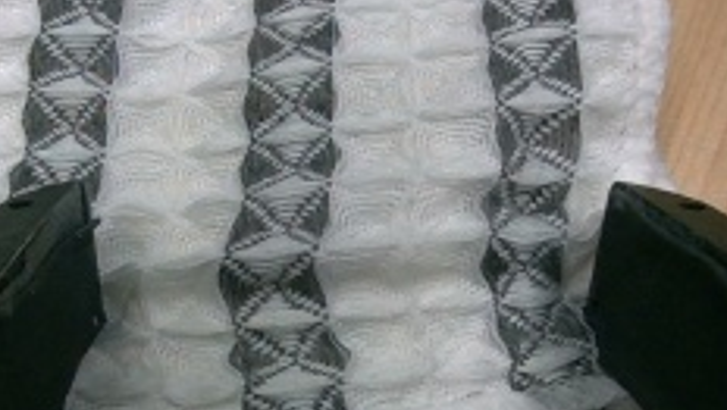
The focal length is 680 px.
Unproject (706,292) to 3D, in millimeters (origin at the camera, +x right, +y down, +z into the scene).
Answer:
(37, 10, 77)

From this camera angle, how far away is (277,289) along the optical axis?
0.311 feet

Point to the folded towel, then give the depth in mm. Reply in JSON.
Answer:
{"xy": [261, 104], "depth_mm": 108}

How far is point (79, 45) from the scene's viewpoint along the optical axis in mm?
112

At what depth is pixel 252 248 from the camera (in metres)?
0.096

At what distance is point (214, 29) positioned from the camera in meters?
0.115

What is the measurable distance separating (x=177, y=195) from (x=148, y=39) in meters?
0.031

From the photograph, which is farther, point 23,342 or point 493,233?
point 493,233

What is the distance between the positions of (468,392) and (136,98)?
2.67 inches

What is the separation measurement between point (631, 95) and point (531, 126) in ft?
0.054

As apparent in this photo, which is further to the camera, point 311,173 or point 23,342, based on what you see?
point 311,173

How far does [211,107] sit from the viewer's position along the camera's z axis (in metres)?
0.108

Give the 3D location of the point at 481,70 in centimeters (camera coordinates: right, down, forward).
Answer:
(1.8, -2.1, 11.1)

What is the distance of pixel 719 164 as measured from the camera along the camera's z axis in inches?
4.81

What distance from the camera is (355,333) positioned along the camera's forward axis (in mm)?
93

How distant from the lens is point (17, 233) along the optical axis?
76mm

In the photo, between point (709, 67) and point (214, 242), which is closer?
point (214, 242)
